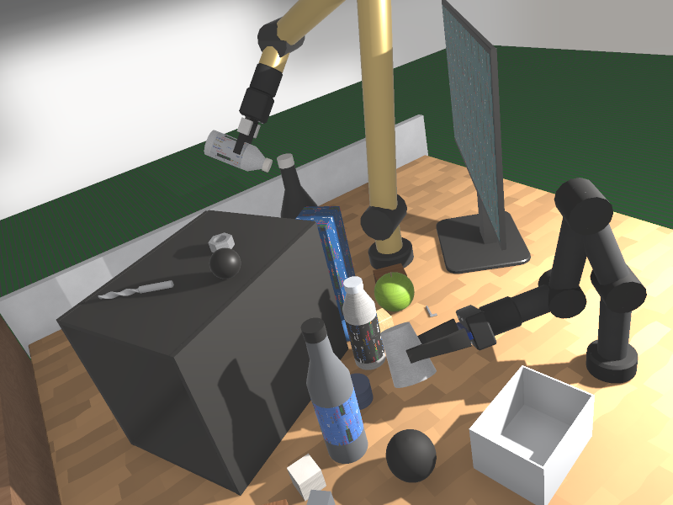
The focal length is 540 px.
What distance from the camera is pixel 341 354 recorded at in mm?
949

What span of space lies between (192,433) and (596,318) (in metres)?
0.69

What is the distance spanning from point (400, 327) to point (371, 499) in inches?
9.21

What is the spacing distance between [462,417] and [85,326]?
0.55 m

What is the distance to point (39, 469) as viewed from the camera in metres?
0.86

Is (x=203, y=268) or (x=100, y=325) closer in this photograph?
(x=100, y=325)

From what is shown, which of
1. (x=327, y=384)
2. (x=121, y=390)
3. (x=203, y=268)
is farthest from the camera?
(x=121, y=390)

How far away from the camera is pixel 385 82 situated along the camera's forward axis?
944 millimetres

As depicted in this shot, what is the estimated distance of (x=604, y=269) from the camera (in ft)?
2.29

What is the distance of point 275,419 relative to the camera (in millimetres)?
804

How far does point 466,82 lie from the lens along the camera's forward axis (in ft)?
3.21

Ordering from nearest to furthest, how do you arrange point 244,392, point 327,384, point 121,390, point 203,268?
point 327,384 → point 244,392 → point 203,268 → point 121,390

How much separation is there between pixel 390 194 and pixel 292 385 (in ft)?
1.44

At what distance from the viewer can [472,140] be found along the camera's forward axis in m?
1.02

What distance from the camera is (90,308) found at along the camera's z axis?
754 mm

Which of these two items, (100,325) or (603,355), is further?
(603,355)

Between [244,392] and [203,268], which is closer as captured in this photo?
[244,392]

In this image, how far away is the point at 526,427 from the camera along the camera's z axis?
2.466 feet

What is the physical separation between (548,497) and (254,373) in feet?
1.33

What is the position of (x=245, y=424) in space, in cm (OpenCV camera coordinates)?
(-12.6, 23.8, 74.5)

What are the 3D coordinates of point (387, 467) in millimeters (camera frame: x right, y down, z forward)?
(71, 298, 746)

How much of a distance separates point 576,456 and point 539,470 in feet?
0.35

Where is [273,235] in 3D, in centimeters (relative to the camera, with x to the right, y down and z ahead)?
(-9.6, -2.7, 82.8)
